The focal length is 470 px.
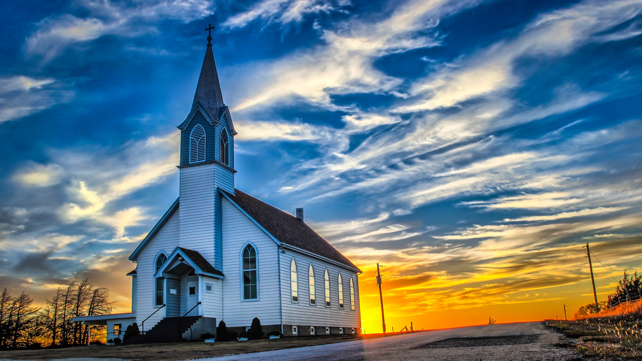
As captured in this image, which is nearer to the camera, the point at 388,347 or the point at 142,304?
the point at 388,347

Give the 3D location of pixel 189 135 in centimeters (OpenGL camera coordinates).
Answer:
(-868, 296, -3105)

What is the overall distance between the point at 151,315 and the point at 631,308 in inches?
992

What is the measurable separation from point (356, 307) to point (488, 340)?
95.7 feet

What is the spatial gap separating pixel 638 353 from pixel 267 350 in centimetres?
1094

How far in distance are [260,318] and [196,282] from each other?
14.3ft

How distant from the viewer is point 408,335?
82.2 ft

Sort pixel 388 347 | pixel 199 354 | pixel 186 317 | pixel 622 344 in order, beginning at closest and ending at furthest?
pixel 622 344
pixel 388 347
pixel 199 354
pixel 186 317

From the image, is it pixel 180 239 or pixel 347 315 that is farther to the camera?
pixel 347 315

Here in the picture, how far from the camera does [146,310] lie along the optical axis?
29.3 m

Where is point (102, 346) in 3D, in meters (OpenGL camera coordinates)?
(-10.19, -7.75, -21.95)

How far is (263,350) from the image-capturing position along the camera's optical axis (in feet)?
50.2

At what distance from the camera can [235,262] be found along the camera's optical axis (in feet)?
93.7

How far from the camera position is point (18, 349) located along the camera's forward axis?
77.7 ft

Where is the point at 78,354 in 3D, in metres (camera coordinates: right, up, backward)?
(-8.27, -5.95, -16.09)

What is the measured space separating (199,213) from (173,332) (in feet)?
24.2

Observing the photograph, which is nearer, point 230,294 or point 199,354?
point 199,354

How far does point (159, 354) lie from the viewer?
15328mm

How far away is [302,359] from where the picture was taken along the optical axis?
31.1 ft

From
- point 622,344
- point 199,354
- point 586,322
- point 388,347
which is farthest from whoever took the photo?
point 586,322

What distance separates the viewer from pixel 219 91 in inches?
1316

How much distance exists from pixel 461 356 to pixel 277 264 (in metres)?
19.5

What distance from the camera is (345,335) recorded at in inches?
1300
